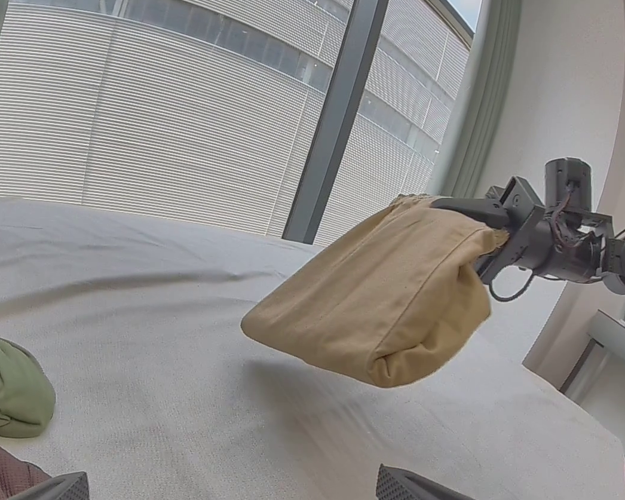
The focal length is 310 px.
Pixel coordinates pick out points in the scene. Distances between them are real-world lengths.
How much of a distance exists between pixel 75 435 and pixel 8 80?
1.22 m

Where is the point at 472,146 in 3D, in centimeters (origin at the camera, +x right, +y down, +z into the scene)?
(99.3, -65.5, 189.6)

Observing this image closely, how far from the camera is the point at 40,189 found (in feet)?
2.79

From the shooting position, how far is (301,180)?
5.166ft

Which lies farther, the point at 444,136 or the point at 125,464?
the point at 444,136

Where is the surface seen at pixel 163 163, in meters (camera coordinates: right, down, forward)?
(-0.568, -0.368, 1.141)

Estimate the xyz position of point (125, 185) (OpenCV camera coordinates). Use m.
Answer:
(-0.701, -0.282, 1.064)

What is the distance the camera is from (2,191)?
75.4 cm

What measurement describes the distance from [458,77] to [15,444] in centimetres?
245.2

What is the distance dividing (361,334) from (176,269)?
0.47 m

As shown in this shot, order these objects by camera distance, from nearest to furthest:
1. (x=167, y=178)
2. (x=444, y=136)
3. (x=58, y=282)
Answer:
(x=58, y=282), (x=167, y=178), (x=444, y=136)

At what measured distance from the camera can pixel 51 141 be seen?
0.84 m

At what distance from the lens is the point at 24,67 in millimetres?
714

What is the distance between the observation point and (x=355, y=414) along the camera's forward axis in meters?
0.37

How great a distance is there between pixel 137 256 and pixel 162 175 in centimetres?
67.8

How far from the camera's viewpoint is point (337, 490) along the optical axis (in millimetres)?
242

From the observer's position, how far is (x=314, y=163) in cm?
153.7

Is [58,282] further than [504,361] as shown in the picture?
No

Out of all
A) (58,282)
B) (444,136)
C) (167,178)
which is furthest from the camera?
(444,136)

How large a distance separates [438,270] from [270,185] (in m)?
1.32

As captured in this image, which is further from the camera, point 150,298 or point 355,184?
point 355,184

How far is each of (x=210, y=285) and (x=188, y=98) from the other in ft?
3.00

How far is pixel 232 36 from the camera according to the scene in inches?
45.66
